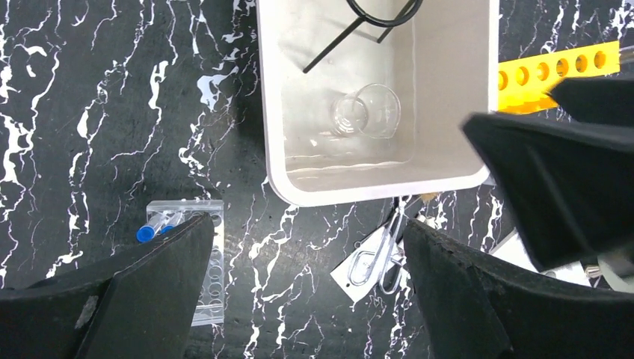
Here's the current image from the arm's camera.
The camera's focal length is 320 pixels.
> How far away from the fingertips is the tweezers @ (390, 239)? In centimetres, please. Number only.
31.9
